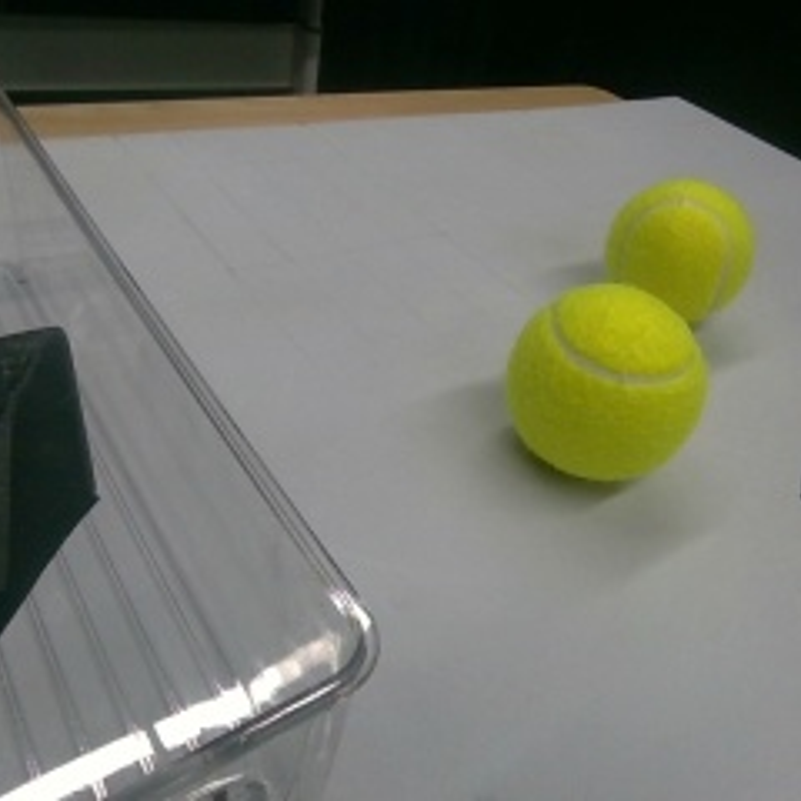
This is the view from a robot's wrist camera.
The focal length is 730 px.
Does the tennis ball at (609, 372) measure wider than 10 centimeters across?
no
